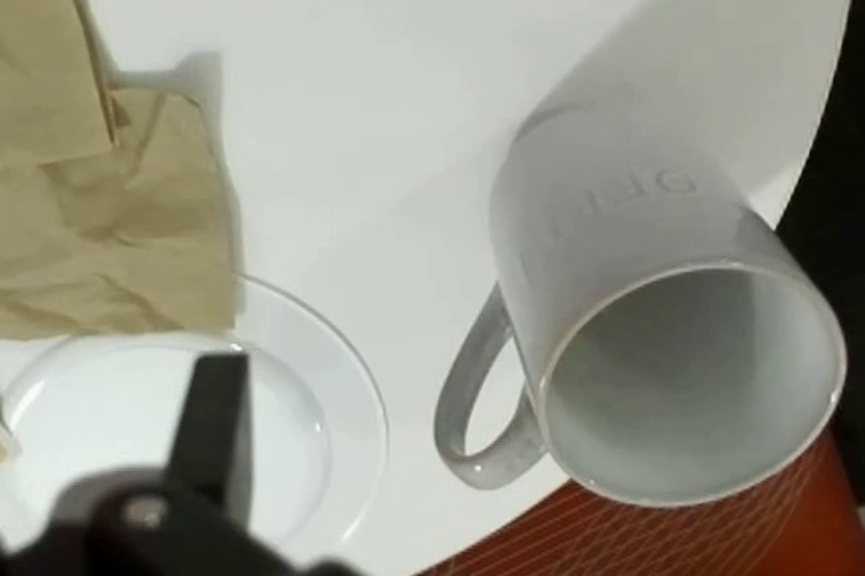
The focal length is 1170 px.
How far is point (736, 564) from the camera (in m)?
0.903
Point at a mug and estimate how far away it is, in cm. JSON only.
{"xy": [662, 311], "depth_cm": 40.2}
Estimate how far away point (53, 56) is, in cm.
39.0
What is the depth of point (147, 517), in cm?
11.3
